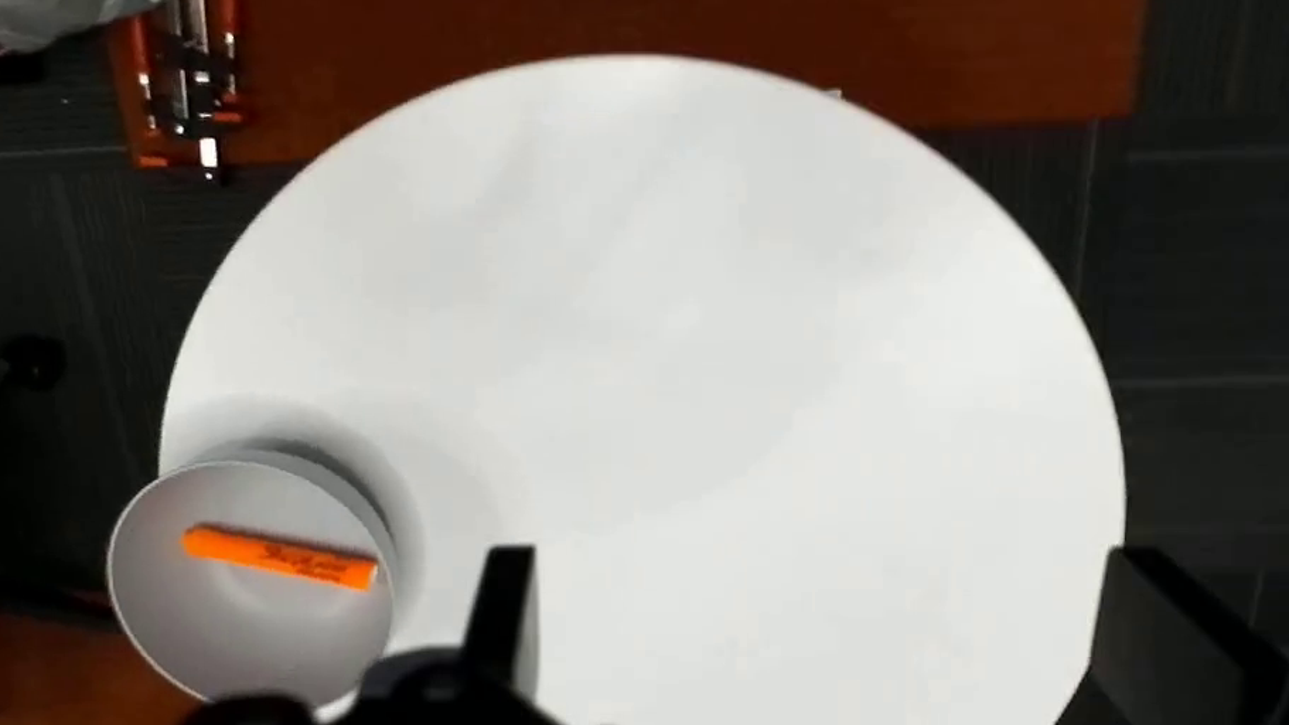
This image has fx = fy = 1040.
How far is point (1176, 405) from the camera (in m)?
1.47
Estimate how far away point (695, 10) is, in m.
1.29
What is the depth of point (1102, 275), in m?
1.40
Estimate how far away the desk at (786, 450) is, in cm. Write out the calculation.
Physical size ≈ 57.4 cm
Edges: (191, 322), (1123, 523)
Size in the image = √((1123 − 191)² + (523 − 322)²) = 953 px
Distance = focal length × physical size ÷ size in the image = 1040 × 57.4 ÷ 953 = 62.6 cm
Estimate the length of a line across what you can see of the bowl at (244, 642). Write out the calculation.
Physical size ≈ 16.9 cm
Edges: (106, 566), (394, 585)
Size in the image = √((394 − 106)² + (585 − 566)²) = 289 px
